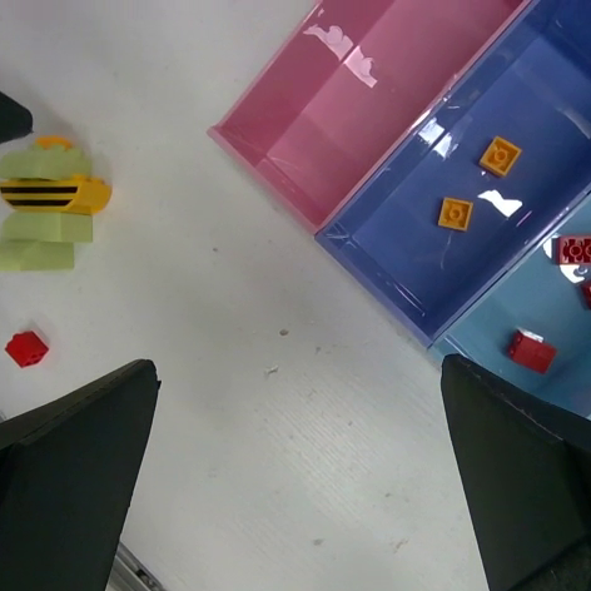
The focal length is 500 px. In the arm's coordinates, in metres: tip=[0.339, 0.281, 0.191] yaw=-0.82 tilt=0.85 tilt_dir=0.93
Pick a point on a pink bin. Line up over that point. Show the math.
Pink bin: pixel (364, 65)
Where the gripper would land: (361, 322)
Error right in the picture ≈ 0.006 m
Error up in the picture ≈ 0.152 m
Picture right, in the arm's axes = (cos(yaw), sin(yaw)) = (cos(-0.82), sin(-0.82)) = (0.682, -0.731)
Picture up, in the arm's axes = (-sin(yaw), cos(yaw)) = (0.731, 0.682)
Move = error right × picture right + error up × picture up = 0.006 × (0.682, -0.731) + 0.152 × (0.731, 0.682) = (0.115, 0.099) m
New position = tip + move = (0.339, 0.281) + (0.115, 0.099) = (0.454, 0.380) m
Distance to move = √(0.115² + 0.099²) = 0.152 m
Lined up before the move (within 0.02 m)? 0.152 ≥ 0.02, so no
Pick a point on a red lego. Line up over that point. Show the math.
Red lego: pixel (28, 349)
Where the gripper would land: (361, 322)
Error right in the picture ≈ -0.236 m
Error up in the picture ≈ -0.019 m
Picture right, in the arm's axes = (cos(yaw), sin(yaw)) = (cos(-0.82), sin(-0.82)) = (0.682, -0.731)
Picture up, in the arm's axes = (-sin(yaw), cos(yaw)) = (0.731, 0.682)
Move = error right × picture right + error up × picture up = -0.236 × (0.682, -0.731) + (-0.019) × (0.731, 0.682) = (-0.175, 0.160) m
New position = tip + move = (0.339, 0.281) + (-0.175, 0.160) = (0.164, 0.441) m
Distance to move = √((-0.175)² + 0.160²) = 0.237 m
Lined up before the move (within 0.02 m)? 0.237 ≥ 0.02, so no
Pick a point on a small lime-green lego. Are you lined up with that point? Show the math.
Small lime-green lego: pixel (21, 226)
Where the gripper would land: (361, 322)
Error right in the picture ≈ -0.214 m
Error up in the picture ≈ 0.064 m
Picture right, in the arm's axes = (cos(yaw), sin(yaw)) = (cos(-0.82), sin(-0.82)) = (0.682, -0.731)
Picture up, in the arm's axes = (-sin(yaw), cos(yaw)) = (0.731, 0.682)
Move = error right × picture right + error up × picture up = -0.214 × (0.682, -0.731) + 0.064 × (0.731, 0.682) = (-0.099, 0.200) m
New position = tip + move = (0.339, 0.281) + (-0.099, 0.200) = (0.240, 0.481) m
Distance to move = √((-0.099)² + 0.200²) = 0.223 m
Lined up (within 0.02 m)? 0.223 ≥ 0.02, so no
